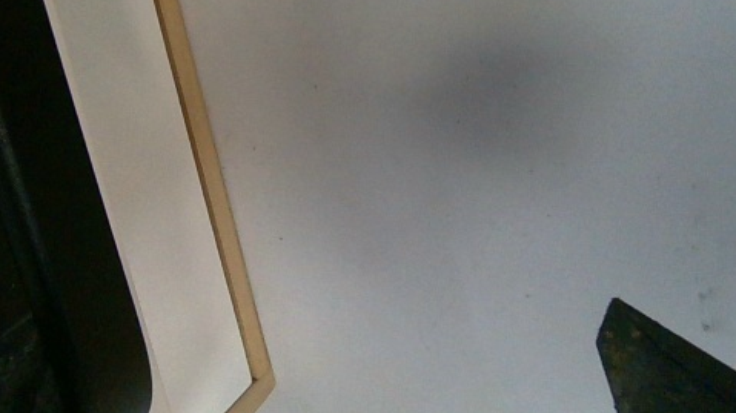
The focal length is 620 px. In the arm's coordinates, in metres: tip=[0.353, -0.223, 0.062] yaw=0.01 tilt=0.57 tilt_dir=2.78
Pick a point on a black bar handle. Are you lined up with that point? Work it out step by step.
Black bar handle: pixel (45, 240)
Going straight down, the gripper lands at: (507, 153)
Offset right in the picture ≈ -0.027 m
Offset up in the picture ≈ 0.018 m (as if seen from straight overhead; perspective puts the point's pixel below the landing spot)
Picture right, in the arm's axes = (cos(yaw), sin(yaw)) = (cos(0.01), sin(0.01)) = (1.000, 0.010)
Picture up, in the arm's axes = (-sin(yaw), cos(yaw)) = (-0.010, 1.000)
Move = offset right * picture right + offset up * picture up = -0.027 * (1.000, 0.010) + 0.018 * (-0.010, 1.000) = (-0.027, 0.018) m
Goal = tip + move = (0.353, -0.223) + (-0.027, 0.018) = (0.326, -0.205) m
Distance to move = sqrt((-0.027)^2 + 0.018^2) = 0.032 m
Lined up (within 0.02 m)? 0.032 >= 0.02, so no
